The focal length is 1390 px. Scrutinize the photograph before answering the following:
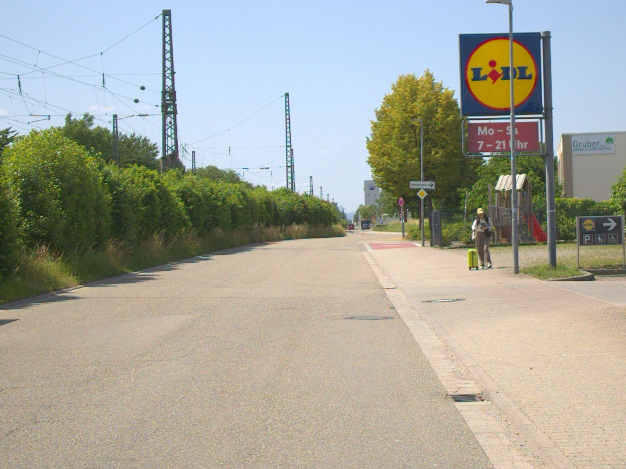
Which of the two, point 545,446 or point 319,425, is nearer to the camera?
point 545,446

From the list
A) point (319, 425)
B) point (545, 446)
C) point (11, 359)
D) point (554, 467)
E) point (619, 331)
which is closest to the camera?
point (554, 467)

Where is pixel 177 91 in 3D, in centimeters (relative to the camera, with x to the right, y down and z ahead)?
(-736, -773, 7555)

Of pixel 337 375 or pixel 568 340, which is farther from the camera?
pixel 568 340

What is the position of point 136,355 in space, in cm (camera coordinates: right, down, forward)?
(-208, 142, 1640)

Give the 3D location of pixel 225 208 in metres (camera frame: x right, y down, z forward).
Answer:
(-4.35, -1.30, 69.24)

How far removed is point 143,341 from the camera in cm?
1835

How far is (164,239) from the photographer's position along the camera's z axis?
168ft

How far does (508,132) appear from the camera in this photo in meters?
33.1

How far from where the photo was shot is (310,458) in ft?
30.5

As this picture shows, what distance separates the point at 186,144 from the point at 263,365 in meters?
60.5

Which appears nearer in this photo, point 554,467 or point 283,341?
point 554,467

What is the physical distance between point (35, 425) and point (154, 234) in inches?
1554

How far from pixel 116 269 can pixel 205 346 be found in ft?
58.8

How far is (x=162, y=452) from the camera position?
955 centimetres

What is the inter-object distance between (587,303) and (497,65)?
425 inches

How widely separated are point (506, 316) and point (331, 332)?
3353 mm

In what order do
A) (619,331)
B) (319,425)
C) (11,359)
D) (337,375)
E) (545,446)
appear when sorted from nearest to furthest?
1. (545,446)
2. (319,425)
3. (337,375)
4. (11,359)
5. (619,331)

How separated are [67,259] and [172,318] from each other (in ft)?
34.3

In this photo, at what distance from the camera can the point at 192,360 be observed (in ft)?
51.9

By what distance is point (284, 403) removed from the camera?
476 inches

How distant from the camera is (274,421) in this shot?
11032 millimetres

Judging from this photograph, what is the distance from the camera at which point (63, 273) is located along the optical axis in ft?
99.8
